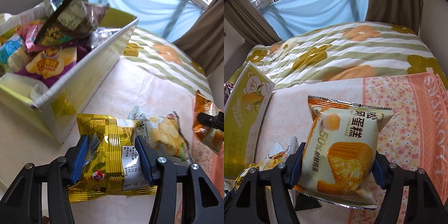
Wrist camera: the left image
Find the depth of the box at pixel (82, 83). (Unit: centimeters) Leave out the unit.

11.9

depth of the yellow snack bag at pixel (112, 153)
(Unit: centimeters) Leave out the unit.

8.7

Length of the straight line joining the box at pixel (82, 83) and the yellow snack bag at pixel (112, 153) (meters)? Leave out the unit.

0.078

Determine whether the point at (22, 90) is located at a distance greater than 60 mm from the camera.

Yes.

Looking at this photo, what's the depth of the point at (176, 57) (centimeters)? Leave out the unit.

86.6

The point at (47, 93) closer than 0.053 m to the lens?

No.

